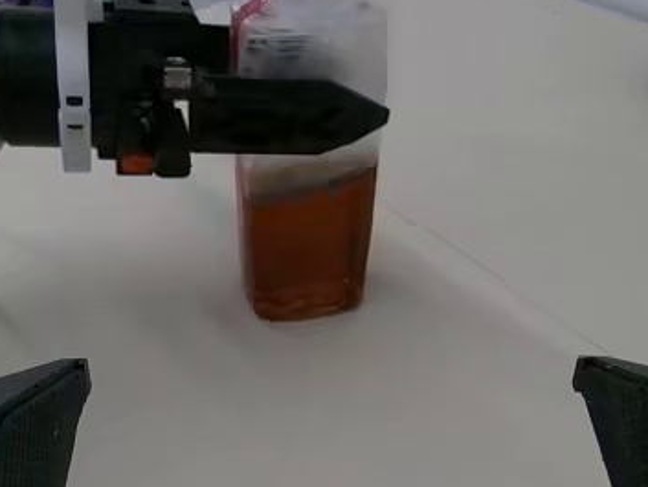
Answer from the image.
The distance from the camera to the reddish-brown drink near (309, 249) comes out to 30.5 cm.
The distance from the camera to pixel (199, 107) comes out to 25.0 cm.
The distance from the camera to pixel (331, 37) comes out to 26.0 cm.
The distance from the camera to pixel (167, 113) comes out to 25.8 cm.
